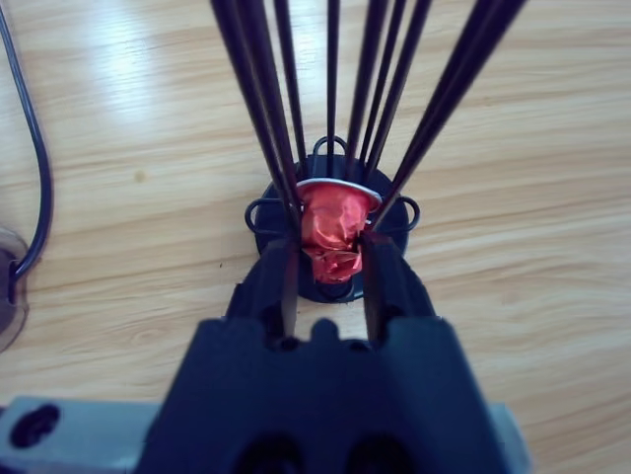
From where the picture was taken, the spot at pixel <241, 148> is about 23.1 centimetres away.
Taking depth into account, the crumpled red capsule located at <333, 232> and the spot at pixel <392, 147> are 15.6 centimetres apart.
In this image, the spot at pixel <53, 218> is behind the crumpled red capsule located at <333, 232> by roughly 10.1 centimetres.
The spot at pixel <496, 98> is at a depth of 25.1 centimetres.
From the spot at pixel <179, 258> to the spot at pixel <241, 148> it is 9.6 centimetres.
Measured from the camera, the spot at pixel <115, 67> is 24.3 centimetres away.
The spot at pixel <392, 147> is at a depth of 23.7 centimetres.
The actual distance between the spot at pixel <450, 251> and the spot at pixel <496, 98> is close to 14.7 centimetres.
